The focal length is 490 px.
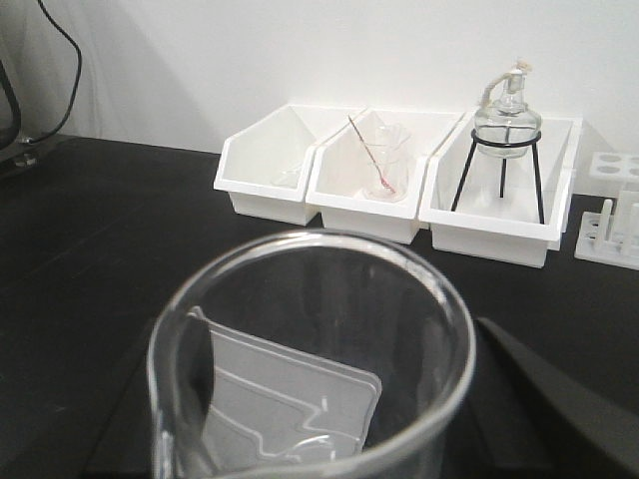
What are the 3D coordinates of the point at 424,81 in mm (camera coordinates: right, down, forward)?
(159, -217, 753)

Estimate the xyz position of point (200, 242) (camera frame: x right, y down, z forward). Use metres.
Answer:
(-0.174, 0.028, 0.718)

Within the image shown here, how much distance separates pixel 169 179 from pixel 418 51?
0.505 m

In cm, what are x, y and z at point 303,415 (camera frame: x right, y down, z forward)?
(-1.2, 14.0, 36.2)

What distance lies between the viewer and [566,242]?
2.029 feet

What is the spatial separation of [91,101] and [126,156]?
18.9cm

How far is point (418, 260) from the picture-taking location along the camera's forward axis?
0.115m

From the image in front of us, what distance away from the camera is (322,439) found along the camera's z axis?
357 millimetres

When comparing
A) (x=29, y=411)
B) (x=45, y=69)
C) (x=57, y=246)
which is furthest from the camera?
(x=45, y=69)

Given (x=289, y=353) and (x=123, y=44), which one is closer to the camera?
(x=289, y=353)

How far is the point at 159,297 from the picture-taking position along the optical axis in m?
0.610

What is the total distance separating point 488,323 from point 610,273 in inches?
21.21

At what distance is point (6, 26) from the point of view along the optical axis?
1.151 m

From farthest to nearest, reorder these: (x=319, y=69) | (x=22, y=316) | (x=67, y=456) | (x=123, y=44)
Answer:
(x=123, y=44), (x=319, y=69), (x=22, y=316), (x=67, y=456)

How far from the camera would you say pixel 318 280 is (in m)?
0.123

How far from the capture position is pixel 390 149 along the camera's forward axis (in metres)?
0.752

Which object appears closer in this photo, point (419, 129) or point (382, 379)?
point (382, 379)

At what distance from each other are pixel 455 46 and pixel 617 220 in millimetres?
318

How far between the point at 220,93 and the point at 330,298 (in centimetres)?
89.2

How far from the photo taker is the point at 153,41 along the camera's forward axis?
0.968 m

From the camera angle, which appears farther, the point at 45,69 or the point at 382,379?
the point at 45,69

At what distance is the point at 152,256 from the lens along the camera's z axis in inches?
27.41

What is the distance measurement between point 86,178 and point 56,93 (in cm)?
34.4
